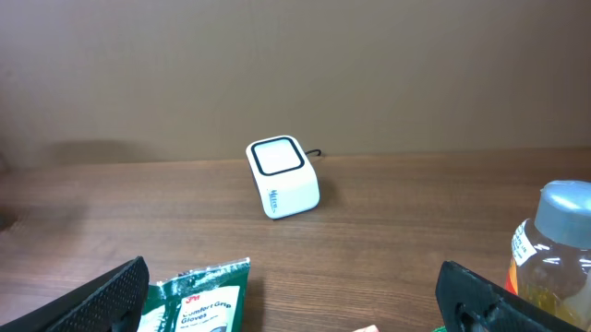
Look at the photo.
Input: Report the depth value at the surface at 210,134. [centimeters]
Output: 68.4 cm.
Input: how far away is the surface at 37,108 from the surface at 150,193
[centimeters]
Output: 45.1 cm.
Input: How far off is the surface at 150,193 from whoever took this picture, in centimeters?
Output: 58.9 cm.
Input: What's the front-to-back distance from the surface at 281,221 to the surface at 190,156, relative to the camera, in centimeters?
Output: 27.6 cm.
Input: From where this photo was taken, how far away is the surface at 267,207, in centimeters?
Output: 44.4 cm.
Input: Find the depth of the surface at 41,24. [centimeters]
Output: 64.6 cm.
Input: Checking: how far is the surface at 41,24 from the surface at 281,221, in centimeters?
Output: 68.9 cm.
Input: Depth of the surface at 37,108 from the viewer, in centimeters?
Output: 75.3 cm.
